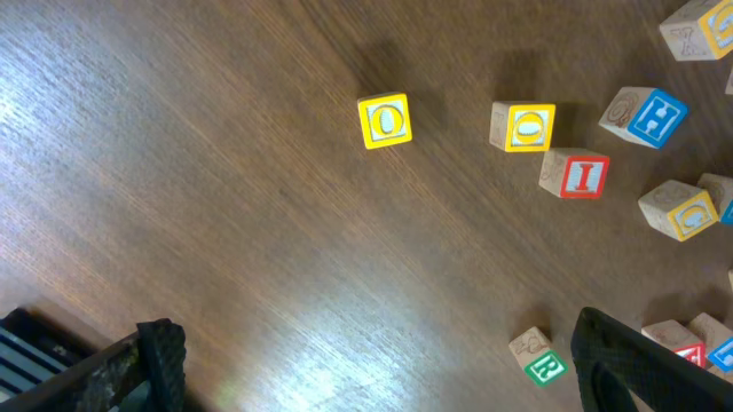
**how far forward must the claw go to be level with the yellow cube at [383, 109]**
16 cm

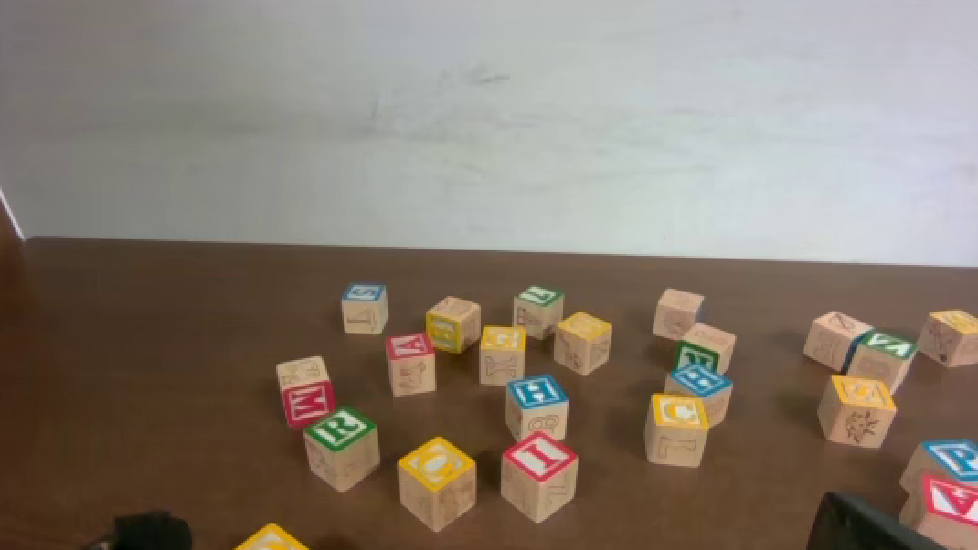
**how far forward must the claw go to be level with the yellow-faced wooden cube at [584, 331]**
31 cm

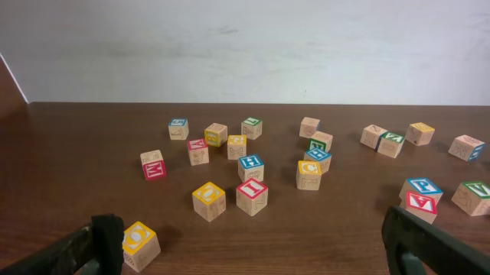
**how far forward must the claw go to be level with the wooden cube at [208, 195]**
17 cm

